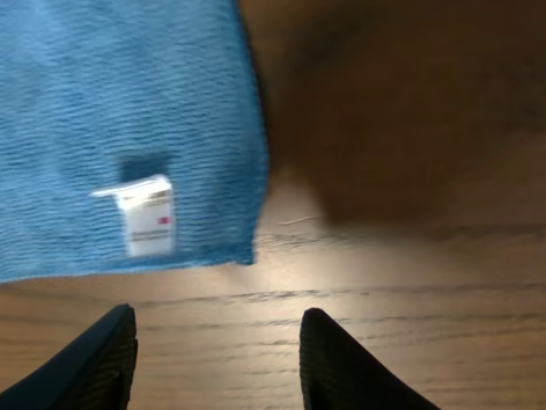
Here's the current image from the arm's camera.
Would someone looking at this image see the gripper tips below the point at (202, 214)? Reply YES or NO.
YES.
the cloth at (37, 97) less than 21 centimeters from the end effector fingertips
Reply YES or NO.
YES.
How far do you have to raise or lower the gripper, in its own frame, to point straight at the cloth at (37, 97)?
Up: 4.9 centimeters.
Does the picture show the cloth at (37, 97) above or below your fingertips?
Above.
